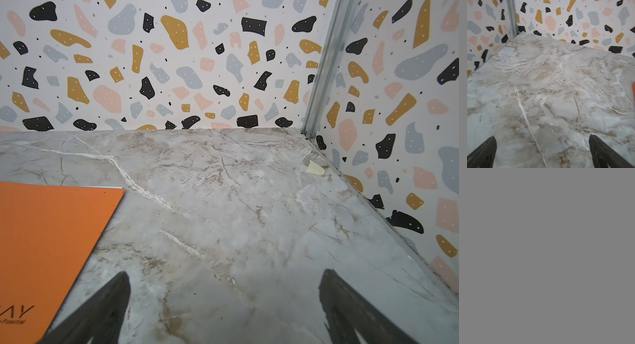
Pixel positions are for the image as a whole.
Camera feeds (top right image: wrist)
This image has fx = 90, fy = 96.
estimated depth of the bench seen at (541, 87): 29cm
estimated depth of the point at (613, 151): 7cm
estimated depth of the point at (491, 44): 41cm
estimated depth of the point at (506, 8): 45cm
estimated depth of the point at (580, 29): 47cm
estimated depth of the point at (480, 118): 20cm
